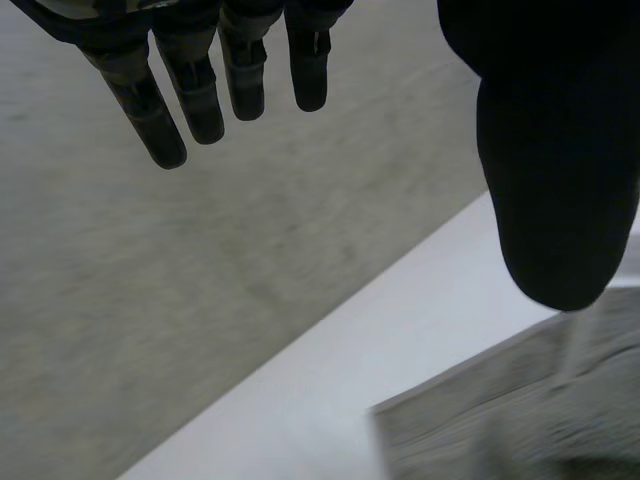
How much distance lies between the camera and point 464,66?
91.9cm

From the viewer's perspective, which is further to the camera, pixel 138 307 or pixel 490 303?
pixel 138 307

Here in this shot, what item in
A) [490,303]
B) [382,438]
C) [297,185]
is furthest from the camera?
[297,185]

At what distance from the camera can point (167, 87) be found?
606mm

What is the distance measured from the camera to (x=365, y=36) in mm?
791

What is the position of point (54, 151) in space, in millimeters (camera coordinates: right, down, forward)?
(-367, -127, 536)

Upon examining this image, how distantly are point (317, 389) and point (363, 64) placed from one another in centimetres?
62.4

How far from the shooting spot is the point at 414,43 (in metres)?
0.85

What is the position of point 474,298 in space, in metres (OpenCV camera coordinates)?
(0.190, 0.068, 0.485)

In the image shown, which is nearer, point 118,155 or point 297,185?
point 118,155

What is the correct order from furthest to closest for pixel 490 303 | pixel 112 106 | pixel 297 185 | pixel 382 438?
1. pixel 297 185
2. pixel 112 106
3. pixel 490 303
4. pixel 382 438

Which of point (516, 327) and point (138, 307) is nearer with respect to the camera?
point (516, 327)

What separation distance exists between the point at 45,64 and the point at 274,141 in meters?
0.34

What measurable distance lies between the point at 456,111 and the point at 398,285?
47.6 cm

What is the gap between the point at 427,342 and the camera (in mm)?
447

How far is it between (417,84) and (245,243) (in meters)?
0.52

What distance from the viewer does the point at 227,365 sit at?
2.043 ft

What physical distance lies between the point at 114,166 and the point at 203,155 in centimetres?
13.1

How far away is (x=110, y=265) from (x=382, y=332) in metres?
0.39

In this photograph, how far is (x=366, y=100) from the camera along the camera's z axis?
78.2 centimetres

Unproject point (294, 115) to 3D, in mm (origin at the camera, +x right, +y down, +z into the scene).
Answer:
(-48, -231, 707)

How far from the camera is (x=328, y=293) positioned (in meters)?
0.71

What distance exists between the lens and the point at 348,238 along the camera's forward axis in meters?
0.74
